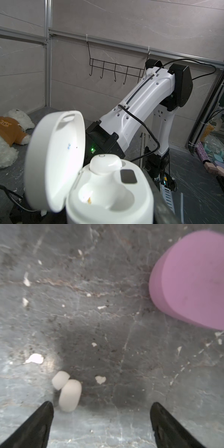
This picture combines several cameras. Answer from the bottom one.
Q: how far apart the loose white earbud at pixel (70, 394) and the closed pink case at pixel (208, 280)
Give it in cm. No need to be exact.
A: roughly 11 centimetres
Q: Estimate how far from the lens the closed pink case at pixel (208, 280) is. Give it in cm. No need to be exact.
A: roughly 7 centimetres
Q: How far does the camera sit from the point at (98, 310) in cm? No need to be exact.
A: roughly 9 centimetres
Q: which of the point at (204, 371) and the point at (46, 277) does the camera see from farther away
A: the point at (204, 371)
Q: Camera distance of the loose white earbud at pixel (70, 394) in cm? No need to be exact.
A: roughly 9 centimetres
